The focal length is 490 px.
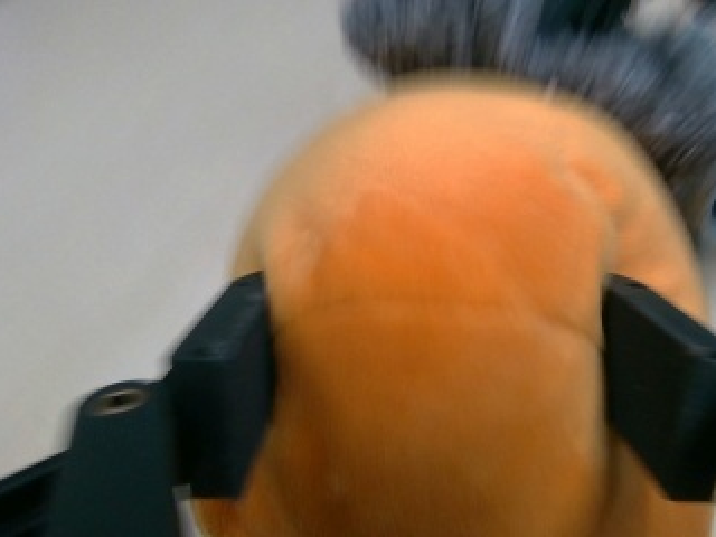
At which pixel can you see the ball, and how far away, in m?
[441,325], 0.085 m

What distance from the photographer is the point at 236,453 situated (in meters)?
0.071

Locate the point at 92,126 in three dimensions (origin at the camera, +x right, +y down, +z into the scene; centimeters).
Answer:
(-16.1, -8.7, 30.6)

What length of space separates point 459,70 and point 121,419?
11.3cm

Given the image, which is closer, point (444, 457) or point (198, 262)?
point (444, 457)

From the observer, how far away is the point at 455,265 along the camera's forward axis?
8.7 cm

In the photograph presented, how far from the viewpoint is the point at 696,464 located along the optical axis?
0.218ft

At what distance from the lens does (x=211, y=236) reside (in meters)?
0.237

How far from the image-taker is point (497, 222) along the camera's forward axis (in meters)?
0.089

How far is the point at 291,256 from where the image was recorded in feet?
0.314

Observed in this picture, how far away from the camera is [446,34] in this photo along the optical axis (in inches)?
4.88

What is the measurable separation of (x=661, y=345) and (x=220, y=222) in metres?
0.207

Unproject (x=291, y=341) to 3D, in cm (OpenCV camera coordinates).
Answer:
(-1.2, 1.3, 9.1)

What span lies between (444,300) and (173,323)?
0.503 ft

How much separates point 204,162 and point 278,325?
0.670 feet

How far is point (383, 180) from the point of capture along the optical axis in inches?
3.75

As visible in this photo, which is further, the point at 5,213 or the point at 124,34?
the point at 124,34
